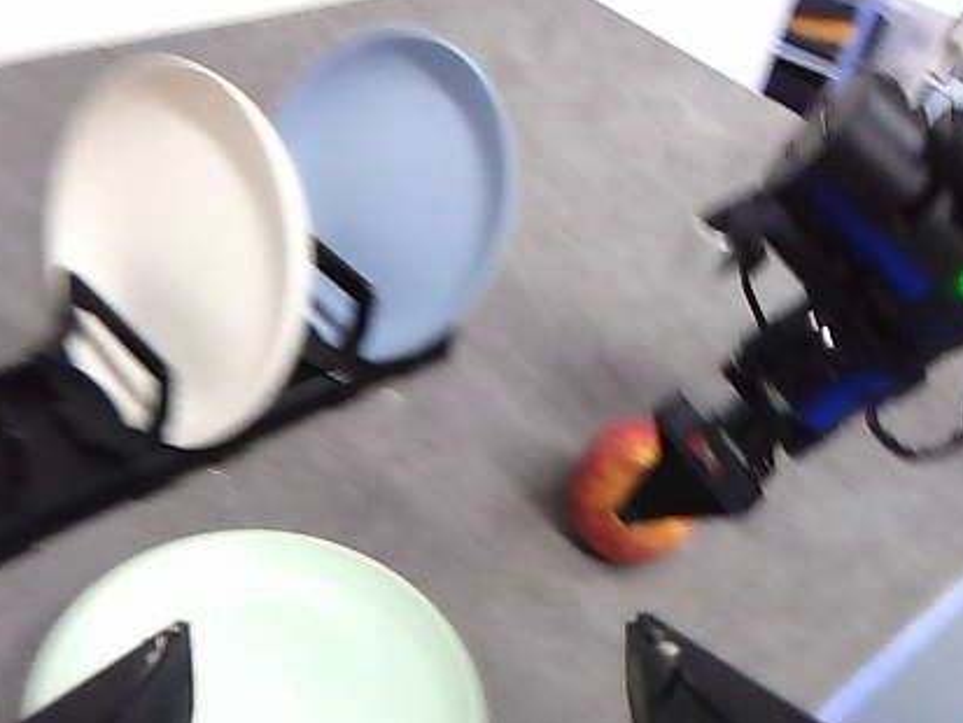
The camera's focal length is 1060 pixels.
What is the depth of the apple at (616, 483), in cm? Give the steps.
True size: about 7.1 cm
Opposite edges: (598, 435), (644, 557)
Apparent size = sqrt((644 - 598)^2 + (557 - 435)^2) = 130 px
Depth = focal length * true size / apparent size = 1060 * 7.1 / 130 = 57.9 cm
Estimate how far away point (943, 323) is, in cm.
42.4
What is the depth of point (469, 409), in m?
0.673
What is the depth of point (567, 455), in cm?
65.6
